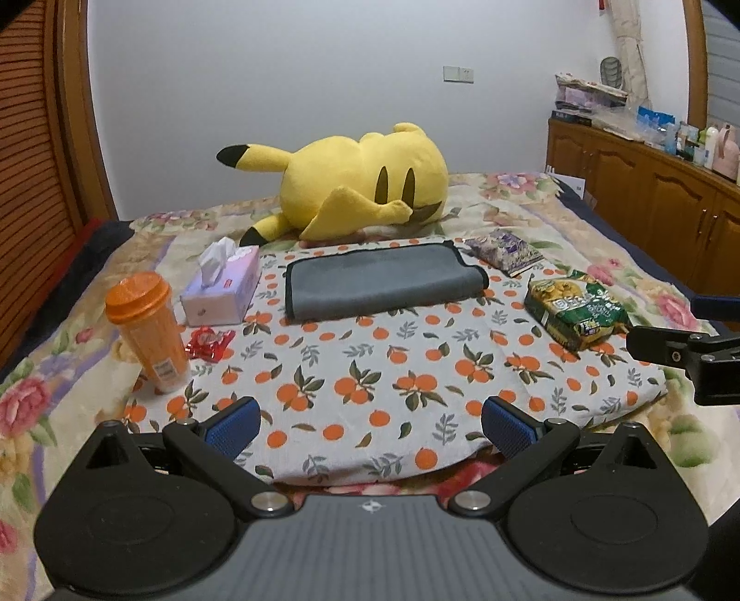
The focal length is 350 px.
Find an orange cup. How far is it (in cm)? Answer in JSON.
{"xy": [139, 303], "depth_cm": 29.6}
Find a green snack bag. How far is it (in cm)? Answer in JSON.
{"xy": [574, 307], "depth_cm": 41.8}
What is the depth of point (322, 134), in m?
1.57
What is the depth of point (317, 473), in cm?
29.2
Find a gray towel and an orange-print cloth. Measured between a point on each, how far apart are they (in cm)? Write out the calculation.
Gray towel: at (355, 282), depth: about 53.1 cm
Orange-print cloth: at (381, 397), depth: about 36.5 cm
Gap across the image: about 14.6 cm
Depth gap = 53.1 - 36.5 = 16.6 cm
Distance = sqrt(gap across the image^2 + depth gap^2) = sqrt(14.6^2 + 16.6^2) = 22.1 cm
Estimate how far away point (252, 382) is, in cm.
38.6
